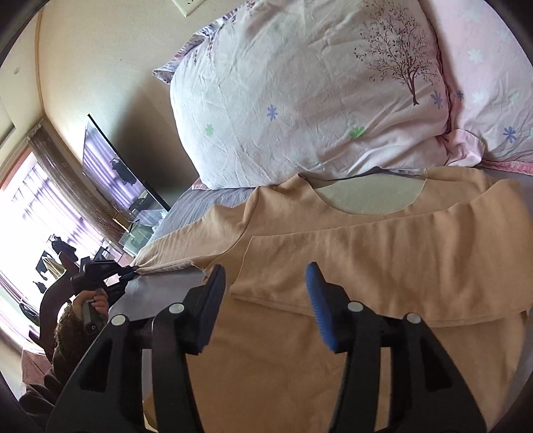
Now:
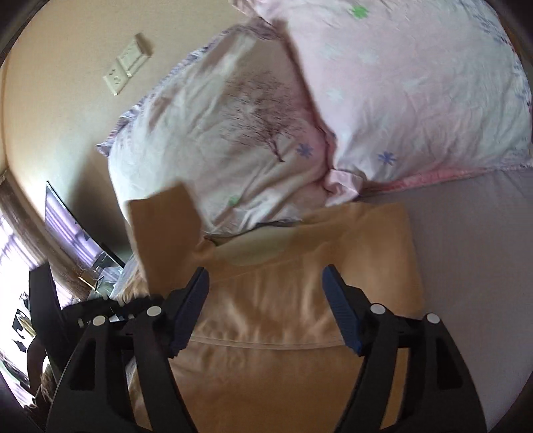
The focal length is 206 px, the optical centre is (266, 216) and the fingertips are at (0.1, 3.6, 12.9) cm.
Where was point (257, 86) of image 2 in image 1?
[397, 17]
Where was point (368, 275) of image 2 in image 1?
[503, 249]
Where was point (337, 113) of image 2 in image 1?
[474, 73]
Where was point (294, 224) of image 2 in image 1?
[417, 177]
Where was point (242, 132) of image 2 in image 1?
[381, 57]
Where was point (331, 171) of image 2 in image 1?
[457, 130]
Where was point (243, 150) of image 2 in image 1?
[377, 77]
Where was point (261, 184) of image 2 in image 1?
[391, 122]
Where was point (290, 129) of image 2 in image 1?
[427, 72]
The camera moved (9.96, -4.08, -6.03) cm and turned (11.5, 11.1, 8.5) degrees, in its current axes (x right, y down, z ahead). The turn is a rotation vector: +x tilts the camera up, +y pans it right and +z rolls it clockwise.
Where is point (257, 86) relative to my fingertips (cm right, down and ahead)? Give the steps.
Same point in image 1: (397, 17)
Lens distortion: too large to triangulate
Depth ≈ 23.2 cm
Right of the camera ≈ -1.2 cm
Down from the camera ≈ -17.2 cm
From the fingertips = (right, down, depth) - fingertips = (-1.2, -17.2, 23.2) - (0.1, 3.6, 12.9) = (-1.3, -20.8, 10.3) cm
Is that point where the fingertips would close? no
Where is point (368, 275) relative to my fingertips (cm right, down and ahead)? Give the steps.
Same point in image 1: (503, 249)
Lens distortion: too large to triangulate
Depth ≈ 18.9 cm
Right of the camera ≈ 10.6 cm
Down from the camera ≈ 6.2 cm
From the fingertips = (right, down, depth) - fingertips = (10.6, 6.2, 18.9) - (0.1, 3.6, 12.9) = (10.5, 2.6, 6.0) cm
Is that point where the fingertips would close? no
